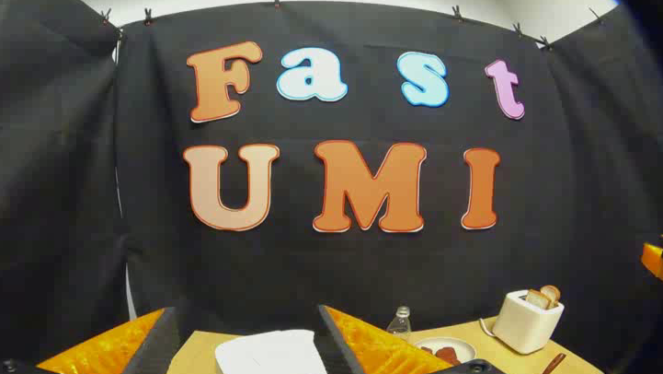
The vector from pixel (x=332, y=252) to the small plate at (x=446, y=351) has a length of 53cm.
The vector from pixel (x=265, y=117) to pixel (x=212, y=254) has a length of 56cm.
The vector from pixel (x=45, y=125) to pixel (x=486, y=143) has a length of 146cm.
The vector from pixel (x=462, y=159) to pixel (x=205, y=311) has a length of 112cm.
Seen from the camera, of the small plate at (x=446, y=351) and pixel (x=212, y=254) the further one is pixel (x=212, y=254).
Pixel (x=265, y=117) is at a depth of 93cm.
